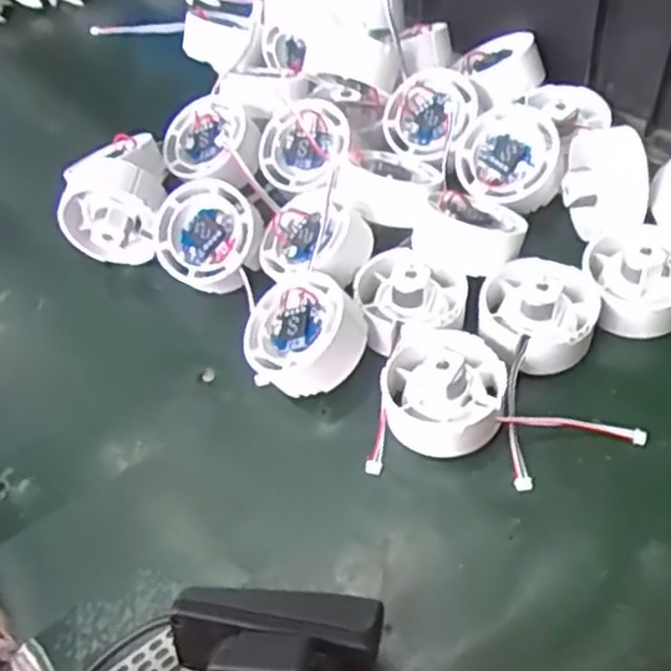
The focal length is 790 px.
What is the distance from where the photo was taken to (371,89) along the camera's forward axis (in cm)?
46.8

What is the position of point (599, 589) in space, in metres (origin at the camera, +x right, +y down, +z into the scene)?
(0.103, 0.099, 0.299)

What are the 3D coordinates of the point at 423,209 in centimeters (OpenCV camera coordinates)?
(4.5, -6.3, 40.4)

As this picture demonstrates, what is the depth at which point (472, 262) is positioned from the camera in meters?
0.393

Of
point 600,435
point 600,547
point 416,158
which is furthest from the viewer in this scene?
point 416,158

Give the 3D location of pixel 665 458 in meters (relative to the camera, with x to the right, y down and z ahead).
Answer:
(0.143, 0.053, 0.337)

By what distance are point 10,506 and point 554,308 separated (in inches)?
10.51

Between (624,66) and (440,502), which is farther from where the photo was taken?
(624,66)

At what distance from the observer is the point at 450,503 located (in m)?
0.336

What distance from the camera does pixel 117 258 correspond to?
0.463m

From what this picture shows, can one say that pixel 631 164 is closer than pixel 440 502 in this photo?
No

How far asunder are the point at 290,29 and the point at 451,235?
0.623 feet

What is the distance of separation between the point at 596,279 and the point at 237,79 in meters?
0.253

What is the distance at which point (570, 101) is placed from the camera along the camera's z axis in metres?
0.451

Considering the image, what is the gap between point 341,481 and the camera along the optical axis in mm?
346

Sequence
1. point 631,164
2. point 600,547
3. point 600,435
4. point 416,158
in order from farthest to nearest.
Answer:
point 416,158, point 631,164, point 600,435, point 600,547

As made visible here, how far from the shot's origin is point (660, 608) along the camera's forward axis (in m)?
0.294

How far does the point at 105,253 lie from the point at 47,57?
25.5 centimetres

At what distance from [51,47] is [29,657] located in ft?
1.600

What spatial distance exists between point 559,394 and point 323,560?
13.5 cm

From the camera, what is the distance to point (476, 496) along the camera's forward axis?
0.338 m

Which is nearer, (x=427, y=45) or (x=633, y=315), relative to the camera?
(x=633, y=315)

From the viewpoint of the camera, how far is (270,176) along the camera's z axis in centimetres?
45.6
